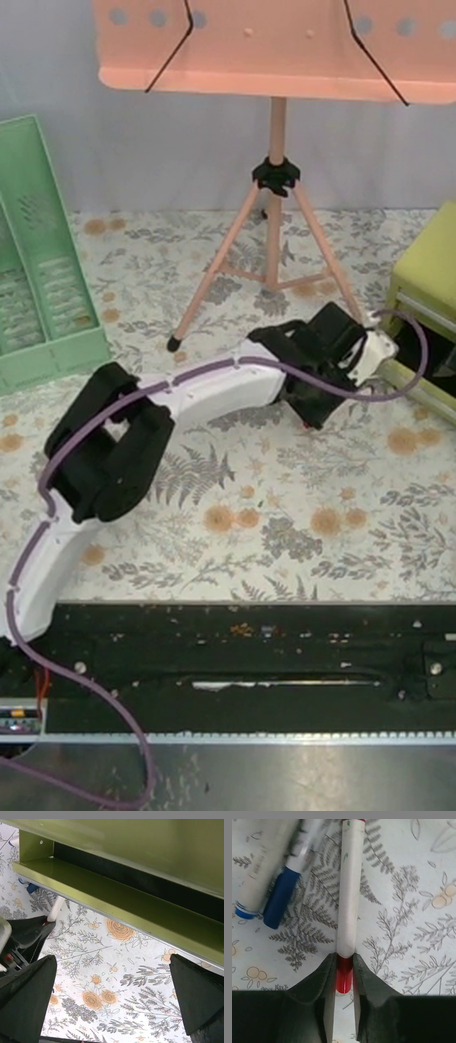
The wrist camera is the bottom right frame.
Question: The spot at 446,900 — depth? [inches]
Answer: 5.3 inches

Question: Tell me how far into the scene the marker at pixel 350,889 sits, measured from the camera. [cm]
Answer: 12.9 centimetres

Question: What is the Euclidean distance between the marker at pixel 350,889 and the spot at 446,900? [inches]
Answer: 2.6 inches

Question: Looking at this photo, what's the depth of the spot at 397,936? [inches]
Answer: 5.7 inches

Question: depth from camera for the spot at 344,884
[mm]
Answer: 129 millimetres

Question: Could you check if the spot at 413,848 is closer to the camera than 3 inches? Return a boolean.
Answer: false

